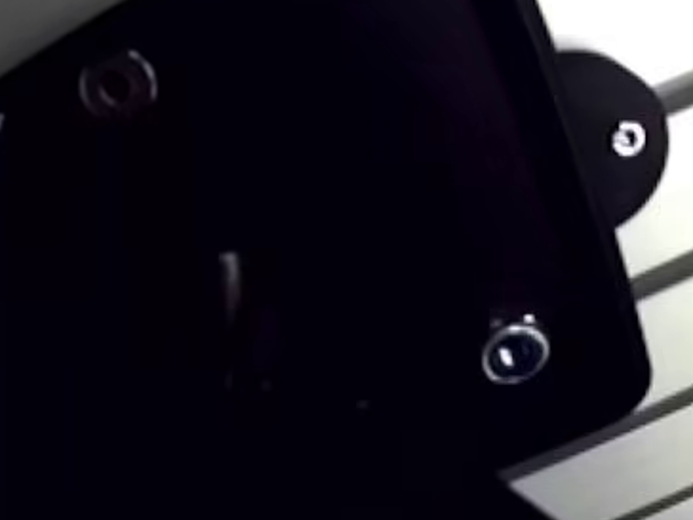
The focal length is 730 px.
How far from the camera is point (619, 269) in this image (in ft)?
0.55

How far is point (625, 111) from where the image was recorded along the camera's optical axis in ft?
0.51

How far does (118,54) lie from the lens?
0.15m

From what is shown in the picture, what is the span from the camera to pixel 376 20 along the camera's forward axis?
14.5 cm

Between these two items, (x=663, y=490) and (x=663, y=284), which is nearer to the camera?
(x=663, y=284)

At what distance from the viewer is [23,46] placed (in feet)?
0.49

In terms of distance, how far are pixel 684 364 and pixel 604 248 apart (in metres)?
0.07

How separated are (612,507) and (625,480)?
13 mm

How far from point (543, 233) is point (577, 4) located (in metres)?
0.05

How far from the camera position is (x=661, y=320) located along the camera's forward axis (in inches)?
7.71

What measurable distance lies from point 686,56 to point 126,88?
0.13m

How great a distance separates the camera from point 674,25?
6.03 inches

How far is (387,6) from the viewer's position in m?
0.14

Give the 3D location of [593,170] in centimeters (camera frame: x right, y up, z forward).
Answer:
(5.4, 2.0, 15.4)

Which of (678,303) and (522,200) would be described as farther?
(678,303)

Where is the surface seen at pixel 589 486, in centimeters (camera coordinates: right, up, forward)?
(8.2, -7.7, 22.9)

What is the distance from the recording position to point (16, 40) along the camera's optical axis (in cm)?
15.0

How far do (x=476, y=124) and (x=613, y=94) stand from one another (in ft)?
0.11

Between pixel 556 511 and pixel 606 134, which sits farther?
pixel 556 511

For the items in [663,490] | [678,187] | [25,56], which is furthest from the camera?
[663,490]

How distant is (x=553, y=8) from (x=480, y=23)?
20 mm

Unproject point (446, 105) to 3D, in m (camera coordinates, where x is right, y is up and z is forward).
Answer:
(0.021, 0.033, 0.154)

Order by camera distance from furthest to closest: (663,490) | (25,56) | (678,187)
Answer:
(663,490) → (678,187) → (25,56)
